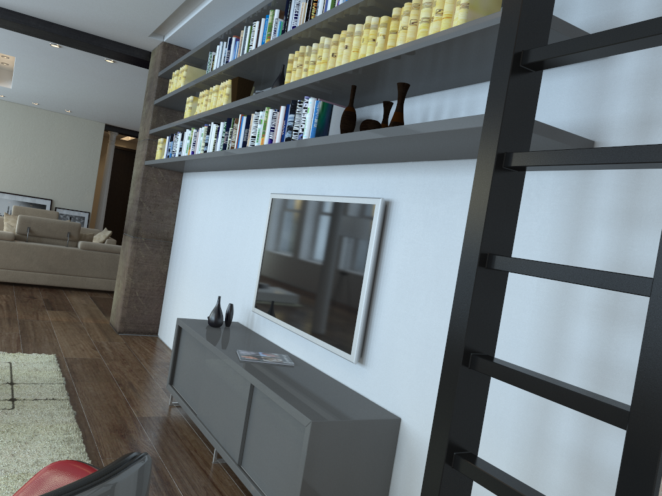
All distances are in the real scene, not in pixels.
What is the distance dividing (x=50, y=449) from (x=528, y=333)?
96.9 inches

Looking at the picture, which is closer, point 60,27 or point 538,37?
point 538,37

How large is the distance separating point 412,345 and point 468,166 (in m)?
0.81

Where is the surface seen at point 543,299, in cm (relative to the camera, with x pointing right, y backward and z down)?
(72, -195, 17)

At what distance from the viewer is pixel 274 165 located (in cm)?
379

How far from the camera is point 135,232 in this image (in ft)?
19.1

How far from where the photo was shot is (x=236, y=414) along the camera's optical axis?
9.67 ft

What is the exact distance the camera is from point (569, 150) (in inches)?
52.6

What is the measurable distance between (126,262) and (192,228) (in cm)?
95

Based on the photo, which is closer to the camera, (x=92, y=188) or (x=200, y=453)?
(x=200, y=453)

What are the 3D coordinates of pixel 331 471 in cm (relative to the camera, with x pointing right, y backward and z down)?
(0, -235, 92)

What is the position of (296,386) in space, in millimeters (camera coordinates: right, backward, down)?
(-165, -2740, 663)

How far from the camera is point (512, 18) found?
1503 millimetres

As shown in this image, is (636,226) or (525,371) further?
(636,226)

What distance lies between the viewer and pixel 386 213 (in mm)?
2791

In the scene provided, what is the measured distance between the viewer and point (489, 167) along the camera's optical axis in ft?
4.94

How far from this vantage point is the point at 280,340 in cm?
359

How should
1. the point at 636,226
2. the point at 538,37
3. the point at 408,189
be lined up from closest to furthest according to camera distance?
the point at 538,37, the point at 636,226, the point at 408,189

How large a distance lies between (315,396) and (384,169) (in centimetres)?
115

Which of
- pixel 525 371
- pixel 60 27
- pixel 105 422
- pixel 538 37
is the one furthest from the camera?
pixel 60 27

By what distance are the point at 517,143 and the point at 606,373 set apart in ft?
2.50

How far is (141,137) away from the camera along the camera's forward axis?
238 inches

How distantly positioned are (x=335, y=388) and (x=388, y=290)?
1.84ft
